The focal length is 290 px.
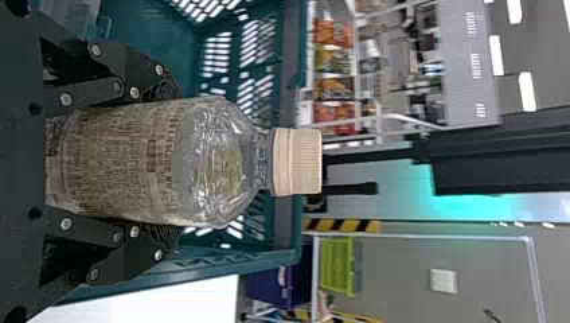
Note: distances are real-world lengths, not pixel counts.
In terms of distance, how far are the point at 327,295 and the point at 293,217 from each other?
1649 millimetres

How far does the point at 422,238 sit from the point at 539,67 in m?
4.085

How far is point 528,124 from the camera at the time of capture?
1.155m

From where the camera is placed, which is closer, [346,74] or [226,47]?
[226,47]

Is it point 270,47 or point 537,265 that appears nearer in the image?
point 270,47

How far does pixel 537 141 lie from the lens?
1072mm

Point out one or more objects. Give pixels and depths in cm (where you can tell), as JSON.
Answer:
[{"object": "bottle", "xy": [221, 162]}, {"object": "basket", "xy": [288, 228], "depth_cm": 40.5}]

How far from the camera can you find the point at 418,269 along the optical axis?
6.011 ft

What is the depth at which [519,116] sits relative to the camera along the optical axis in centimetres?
121.8

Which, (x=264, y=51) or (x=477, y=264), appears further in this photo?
(x=477, y=264)

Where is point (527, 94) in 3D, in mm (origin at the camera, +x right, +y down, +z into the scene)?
(3745, -1027, 4545)

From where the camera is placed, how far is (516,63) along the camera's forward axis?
185.87 inches

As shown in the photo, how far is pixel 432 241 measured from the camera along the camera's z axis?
1.834 metres

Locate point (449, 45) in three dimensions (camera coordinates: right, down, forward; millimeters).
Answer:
(771, -554, 1394)

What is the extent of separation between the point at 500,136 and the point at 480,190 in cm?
24.4

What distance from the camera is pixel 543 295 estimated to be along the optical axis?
152.1 cm

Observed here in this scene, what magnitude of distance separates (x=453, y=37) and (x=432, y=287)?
56.07 inches

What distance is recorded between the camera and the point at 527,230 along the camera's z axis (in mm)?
1615
